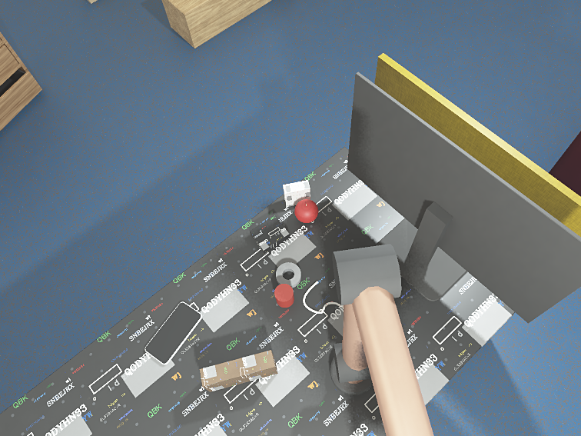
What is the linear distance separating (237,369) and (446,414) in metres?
0.97

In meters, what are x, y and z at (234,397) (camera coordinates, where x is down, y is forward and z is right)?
(0.439, 1.189, -0.138)

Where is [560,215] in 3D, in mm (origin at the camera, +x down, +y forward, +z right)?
(-5, 1128, 629)

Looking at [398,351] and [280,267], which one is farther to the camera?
[280,267]

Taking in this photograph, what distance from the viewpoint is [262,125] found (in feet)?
7.77

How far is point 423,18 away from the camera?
264.6cm

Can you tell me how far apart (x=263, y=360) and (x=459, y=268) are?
1.883ft

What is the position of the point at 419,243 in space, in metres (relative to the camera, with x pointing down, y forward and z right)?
(0.064, 1.218, 0.325)

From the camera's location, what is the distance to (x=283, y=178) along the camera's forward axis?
222.4cm

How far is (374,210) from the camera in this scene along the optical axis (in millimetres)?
1403

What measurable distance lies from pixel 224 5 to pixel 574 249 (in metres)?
2.25

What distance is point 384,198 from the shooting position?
1272 millimetres

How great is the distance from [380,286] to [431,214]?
41.8cm

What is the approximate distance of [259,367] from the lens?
1.13m

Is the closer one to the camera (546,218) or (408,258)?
(546,218)

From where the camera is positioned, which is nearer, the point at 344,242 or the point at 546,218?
the point at 546,218

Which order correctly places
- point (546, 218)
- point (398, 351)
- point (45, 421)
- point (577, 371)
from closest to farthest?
point (398, 351) < point (546, 218) < point (45, 421) < point (577, 371)

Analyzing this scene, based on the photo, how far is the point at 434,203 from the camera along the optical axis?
1088mm

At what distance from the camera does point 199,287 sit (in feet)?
4.34

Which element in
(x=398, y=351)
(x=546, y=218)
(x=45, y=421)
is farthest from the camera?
(x=45, y=421)

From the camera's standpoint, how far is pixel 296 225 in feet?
4.58

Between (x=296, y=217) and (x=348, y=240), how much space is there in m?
0.17

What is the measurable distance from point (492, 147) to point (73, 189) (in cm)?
184.9
